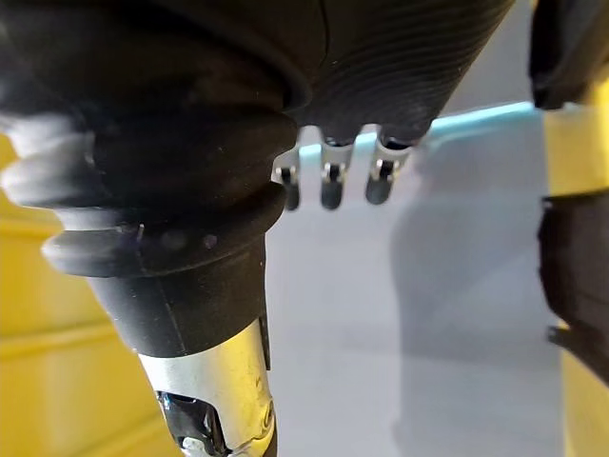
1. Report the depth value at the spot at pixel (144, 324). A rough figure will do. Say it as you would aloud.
Seven centimetres
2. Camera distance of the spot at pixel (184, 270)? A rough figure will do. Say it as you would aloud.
Six centimetres
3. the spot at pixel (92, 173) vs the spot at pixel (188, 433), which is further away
The spot at pixel (188, 433)
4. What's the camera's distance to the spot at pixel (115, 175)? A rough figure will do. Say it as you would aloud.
Five centimetres
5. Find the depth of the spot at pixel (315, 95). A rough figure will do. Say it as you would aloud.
Eight centimetres
